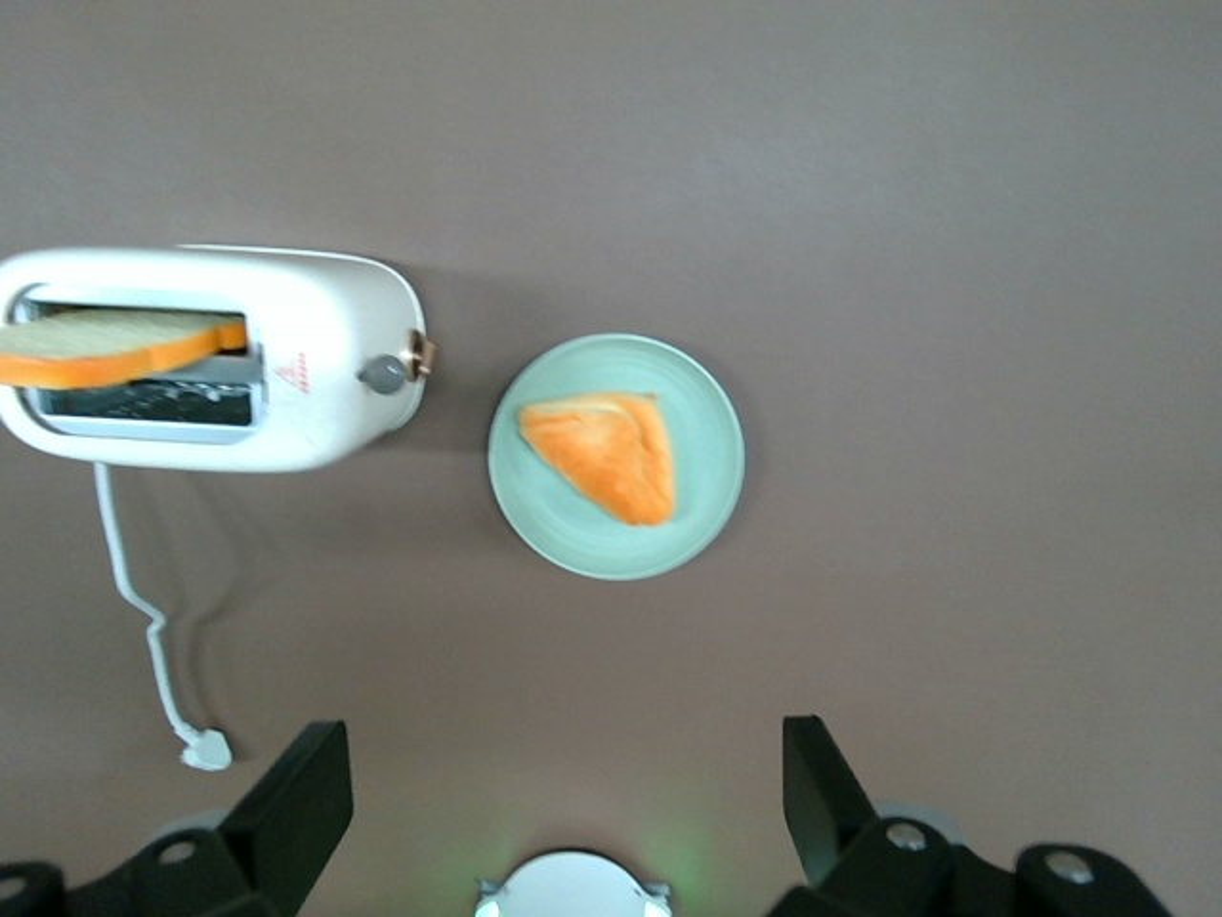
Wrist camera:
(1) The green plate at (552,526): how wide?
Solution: about 20.4 cm
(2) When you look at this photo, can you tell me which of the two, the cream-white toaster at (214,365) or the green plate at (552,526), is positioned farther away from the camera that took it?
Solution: the green plate
